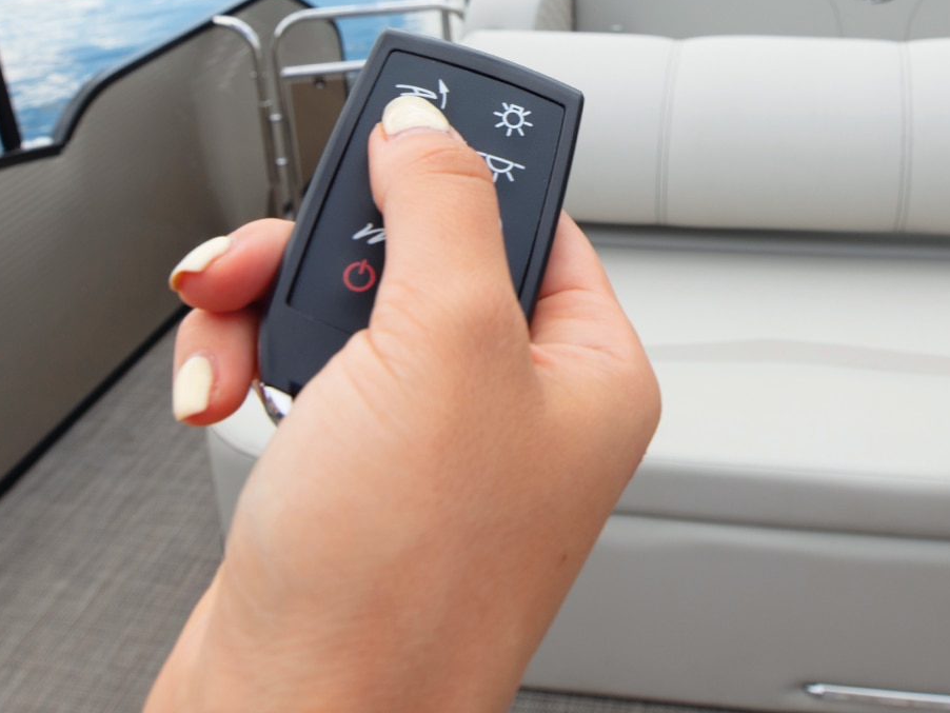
Question: Tell me how wide the black remote control is. (Unit: m) Return JSON.
Answer: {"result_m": 0.050}

Question: What is the depth value of the black remote control (m)? Return JSON.
Answer: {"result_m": 0.202}

Question: Longest side of the black remote control — how long (m)? Return JSON.
Answer: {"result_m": 0.072}

